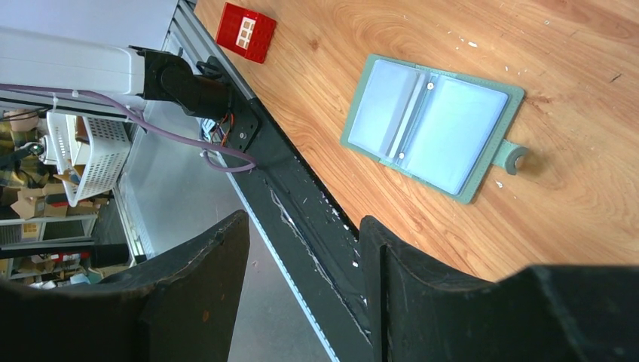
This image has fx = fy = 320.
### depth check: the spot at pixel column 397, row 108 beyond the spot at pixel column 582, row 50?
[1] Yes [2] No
1

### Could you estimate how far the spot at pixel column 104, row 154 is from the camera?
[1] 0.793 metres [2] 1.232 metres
1

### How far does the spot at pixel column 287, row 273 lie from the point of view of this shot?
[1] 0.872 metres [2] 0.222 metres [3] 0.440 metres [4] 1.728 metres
3

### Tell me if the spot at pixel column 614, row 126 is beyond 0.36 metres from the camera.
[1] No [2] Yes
1

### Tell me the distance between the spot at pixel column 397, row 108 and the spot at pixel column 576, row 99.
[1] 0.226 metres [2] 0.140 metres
2

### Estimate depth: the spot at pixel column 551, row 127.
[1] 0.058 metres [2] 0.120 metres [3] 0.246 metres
3

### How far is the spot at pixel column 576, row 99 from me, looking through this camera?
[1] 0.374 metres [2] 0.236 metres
2

